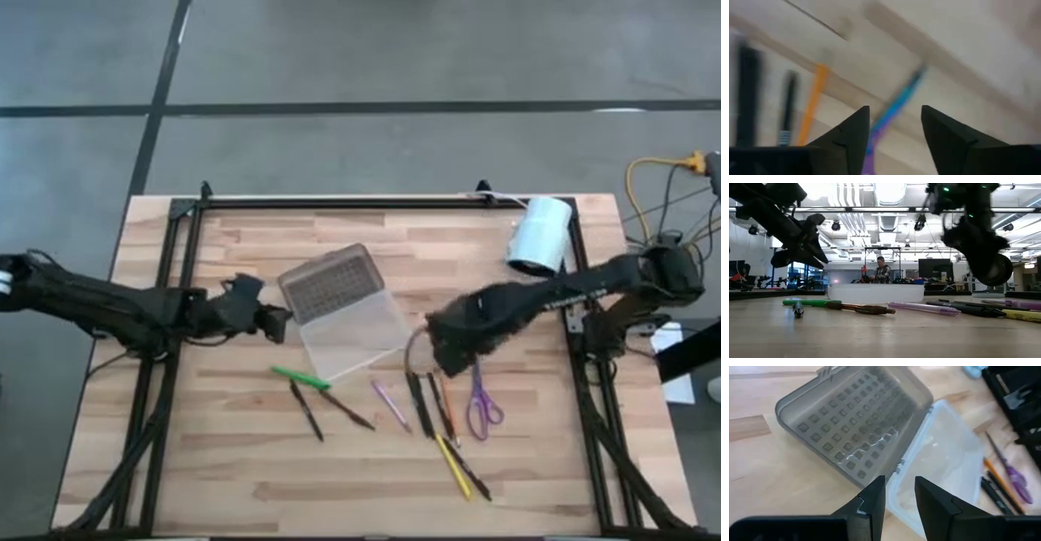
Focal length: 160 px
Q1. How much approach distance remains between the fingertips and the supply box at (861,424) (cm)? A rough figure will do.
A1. 14

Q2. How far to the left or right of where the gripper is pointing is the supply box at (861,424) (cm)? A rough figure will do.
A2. left 5

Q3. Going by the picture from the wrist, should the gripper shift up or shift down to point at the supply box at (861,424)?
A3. up

